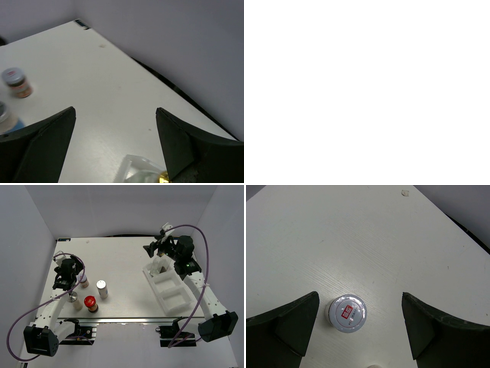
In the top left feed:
- Test item: indicate whether the bottle at (x=139, y=171) is located left or right of the gripper.
Options: left | right
- right
- left or right of the gripper, the shaker at (x=4, y=112)?
Options: right | left
- left
- How much further along its pointing direction must the tool tip go to reach the level of the shaker at (x=4, y=112)?
Options: 6.3 centimeters | 11.0 centimeters | 19.5 centimeters | 3.5 centimeters
- 11.0 centimeters
- How much more forward travel do the fingers need to be level with the bottle at (x=139, y=171)?
Options: 1.8 centimeters | 3.9 centimeters
- 1.8 centimeters
